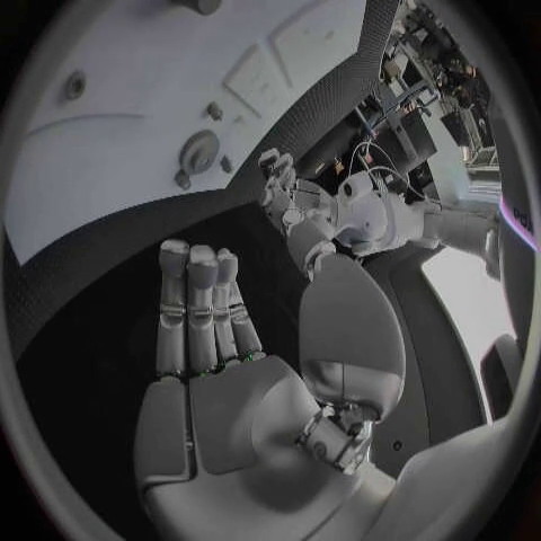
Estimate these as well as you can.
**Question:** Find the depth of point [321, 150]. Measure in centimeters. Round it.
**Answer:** 112 cm

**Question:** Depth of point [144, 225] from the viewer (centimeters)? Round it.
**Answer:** 21 cm

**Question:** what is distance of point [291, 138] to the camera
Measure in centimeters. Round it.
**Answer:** 37 cm

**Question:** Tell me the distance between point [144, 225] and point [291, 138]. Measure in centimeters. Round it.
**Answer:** 40 cm

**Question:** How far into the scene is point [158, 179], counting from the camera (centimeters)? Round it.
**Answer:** 16 cm

